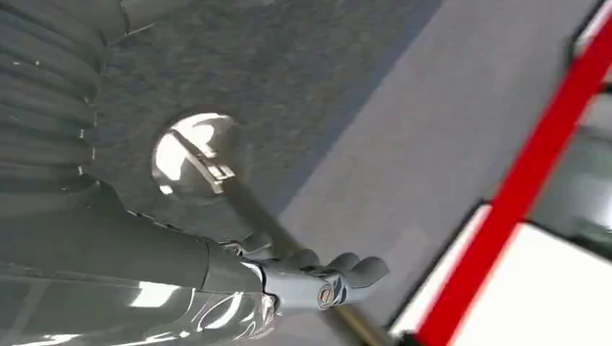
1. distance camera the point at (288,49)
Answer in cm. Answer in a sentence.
From the viewpoint of this photo, the point at (288,49) is 91.1 cm away.
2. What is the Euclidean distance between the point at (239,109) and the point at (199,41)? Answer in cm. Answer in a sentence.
The distance from the point at (239,109) to the point at (199,41) is 20.4 cm.
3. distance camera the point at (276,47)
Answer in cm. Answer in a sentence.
Relative to the camera, the point at (276,47) sits at a depth of 88.9 cm.
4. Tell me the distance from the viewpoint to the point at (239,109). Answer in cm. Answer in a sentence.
The point at (239,109) has a depth from the camera of 89.5 cm.
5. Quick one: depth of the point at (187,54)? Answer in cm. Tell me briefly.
The depth at the point at (187,54) is 76.0 cm.
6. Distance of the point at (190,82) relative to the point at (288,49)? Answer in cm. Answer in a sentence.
A string stretched from the point at (288,49) to the point at (190,82) would measure 30.2 cm.
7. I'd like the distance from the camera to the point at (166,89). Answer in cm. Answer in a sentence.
The camera sees the point at (166,89) at a depth of 76.3 cm.
